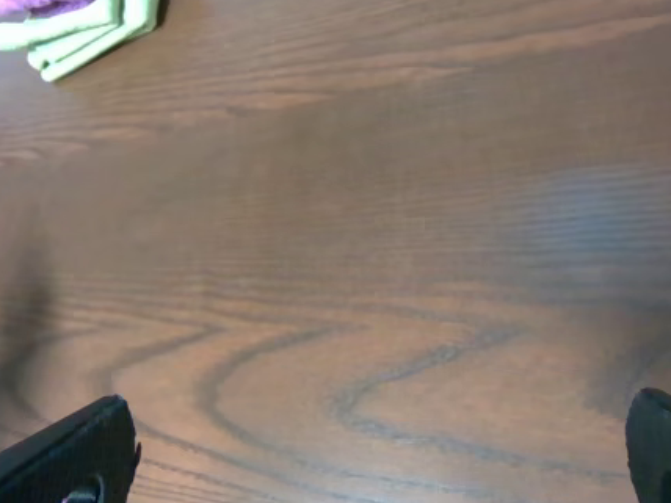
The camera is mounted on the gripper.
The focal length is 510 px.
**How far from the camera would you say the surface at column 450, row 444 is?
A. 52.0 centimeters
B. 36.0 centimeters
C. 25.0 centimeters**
C.

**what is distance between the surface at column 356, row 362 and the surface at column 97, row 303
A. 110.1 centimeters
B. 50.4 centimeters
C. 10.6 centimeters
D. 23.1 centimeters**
D.

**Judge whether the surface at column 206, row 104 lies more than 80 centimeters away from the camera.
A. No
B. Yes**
A.

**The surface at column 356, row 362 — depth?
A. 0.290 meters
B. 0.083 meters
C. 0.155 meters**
A.

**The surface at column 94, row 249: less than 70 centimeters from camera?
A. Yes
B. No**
A.

